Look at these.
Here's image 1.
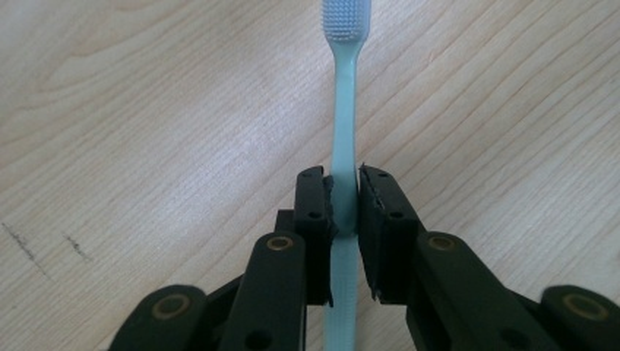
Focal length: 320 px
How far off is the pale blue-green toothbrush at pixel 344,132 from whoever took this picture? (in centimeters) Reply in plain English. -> Maybe 9.9 cm.
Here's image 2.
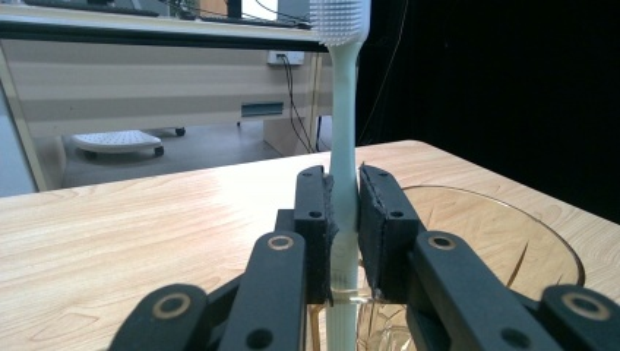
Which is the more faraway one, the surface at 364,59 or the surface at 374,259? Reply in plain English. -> The surface at 364,59.
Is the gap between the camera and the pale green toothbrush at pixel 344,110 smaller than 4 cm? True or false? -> false
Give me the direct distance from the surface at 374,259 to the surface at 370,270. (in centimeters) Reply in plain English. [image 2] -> They're about 0.6 cm apart.
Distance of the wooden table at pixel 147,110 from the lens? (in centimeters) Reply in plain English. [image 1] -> Maybe 14.5 cm.
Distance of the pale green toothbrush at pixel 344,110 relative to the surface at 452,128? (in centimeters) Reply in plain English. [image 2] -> It comes to 136.0 cm.
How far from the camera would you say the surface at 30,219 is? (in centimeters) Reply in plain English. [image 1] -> That's 15.2 cm.
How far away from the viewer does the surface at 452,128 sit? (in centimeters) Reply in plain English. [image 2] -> I'd estimate 131.4 cm.
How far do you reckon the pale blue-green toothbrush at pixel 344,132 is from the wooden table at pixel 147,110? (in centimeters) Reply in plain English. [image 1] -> ~9.9 cm
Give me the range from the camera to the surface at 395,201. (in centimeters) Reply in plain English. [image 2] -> 8.5 cm.
